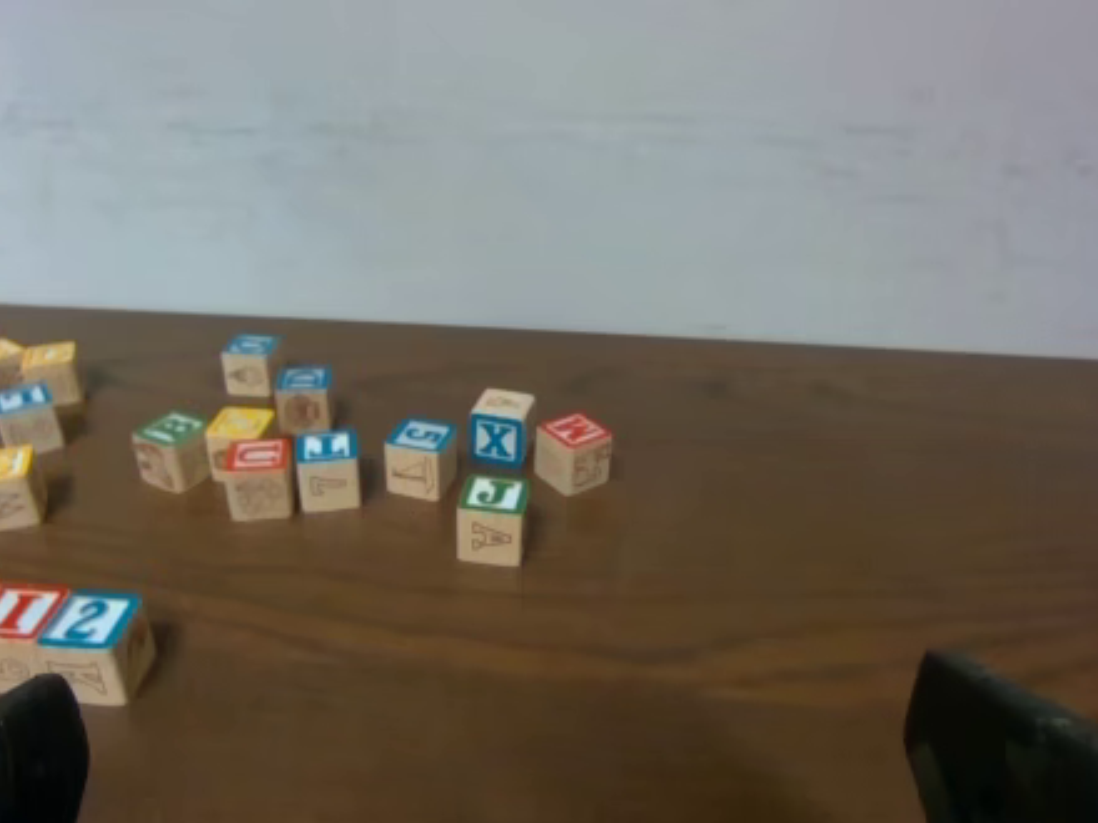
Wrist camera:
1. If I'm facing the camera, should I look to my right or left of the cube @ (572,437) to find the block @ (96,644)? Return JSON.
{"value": "right"}
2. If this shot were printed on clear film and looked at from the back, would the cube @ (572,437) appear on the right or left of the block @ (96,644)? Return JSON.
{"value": "left"}
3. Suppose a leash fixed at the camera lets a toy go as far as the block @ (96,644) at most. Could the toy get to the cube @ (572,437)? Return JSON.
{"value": "no"}
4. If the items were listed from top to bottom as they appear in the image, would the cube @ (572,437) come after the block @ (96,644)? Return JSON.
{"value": "no"}
